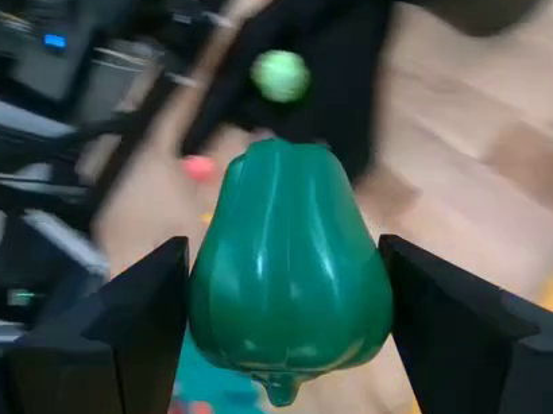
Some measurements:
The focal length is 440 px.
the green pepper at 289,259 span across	4cm
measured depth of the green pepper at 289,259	9cm
